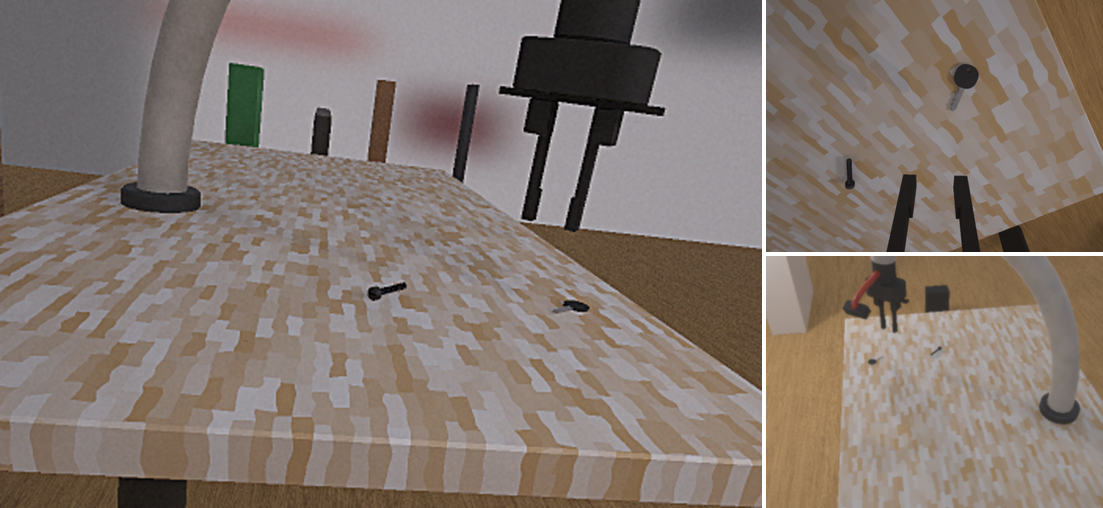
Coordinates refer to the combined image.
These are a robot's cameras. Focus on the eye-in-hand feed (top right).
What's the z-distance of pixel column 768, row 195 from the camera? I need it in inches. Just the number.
10.7

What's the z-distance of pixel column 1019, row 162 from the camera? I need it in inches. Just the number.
9.1

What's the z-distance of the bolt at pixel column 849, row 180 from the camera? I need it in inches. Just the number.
9.5

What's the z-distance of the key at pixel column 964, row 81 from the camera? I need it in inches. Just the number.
7.3

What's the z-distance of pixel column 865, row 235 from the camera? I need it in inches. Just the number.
12.1

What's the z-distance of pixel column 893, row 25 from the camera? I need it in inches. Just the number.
6.6

